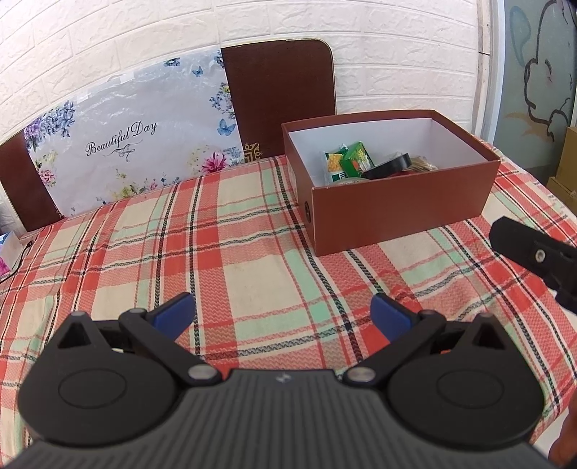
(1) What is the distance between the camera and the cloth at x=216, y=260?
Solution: Roughly 0.323 meters.
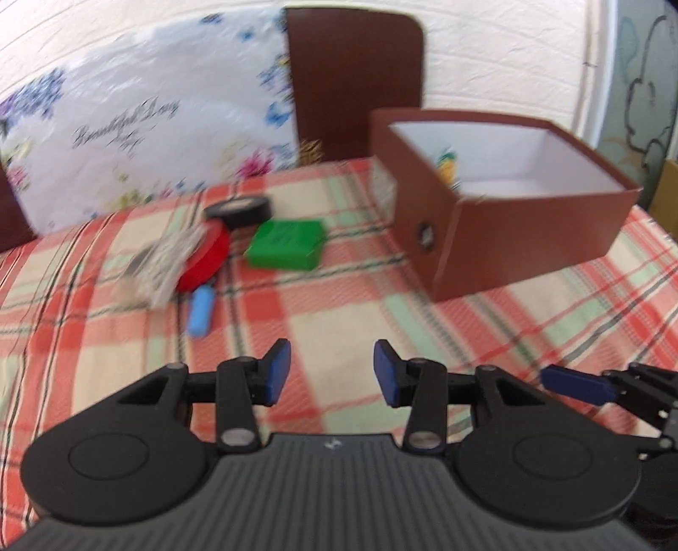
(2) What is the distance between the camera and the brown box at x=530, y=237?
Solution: Roughly 0.206 meters.
